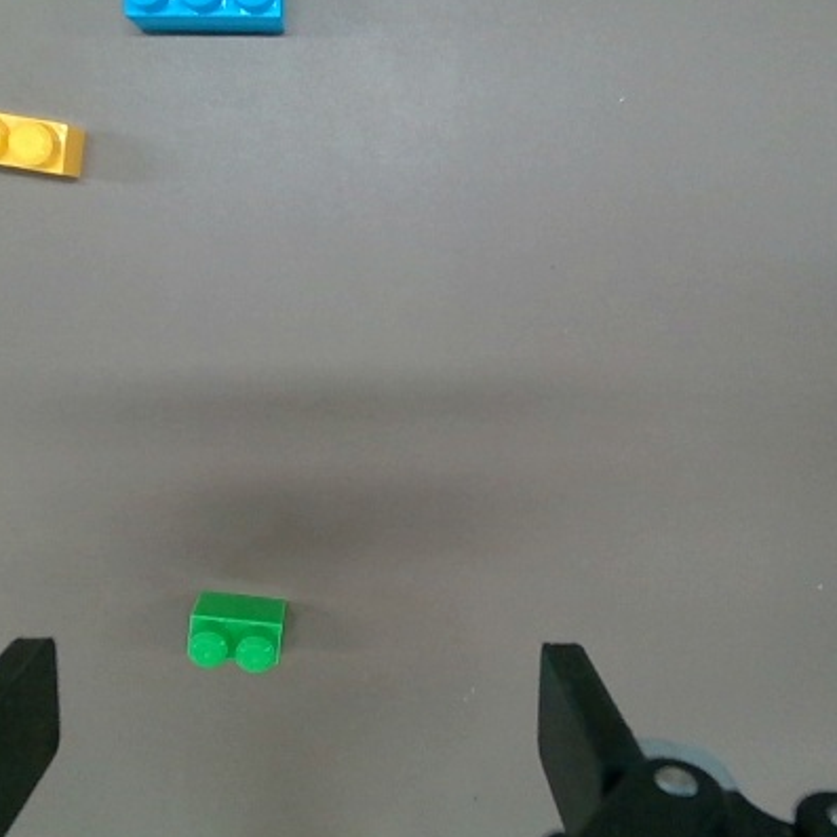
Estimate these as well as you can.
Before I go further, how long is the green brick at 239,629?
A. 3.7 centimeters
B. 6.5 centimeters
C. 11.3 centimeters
B
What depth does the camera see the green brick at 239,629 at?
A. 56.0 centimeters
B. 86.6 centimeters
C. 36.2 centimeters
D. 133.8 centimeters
A
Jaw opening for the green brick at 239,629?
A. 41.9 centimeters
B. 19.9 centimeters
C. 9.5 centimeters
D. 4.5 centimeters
D
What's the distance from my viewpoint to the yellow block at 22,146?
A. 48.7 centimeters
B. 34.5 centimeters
A
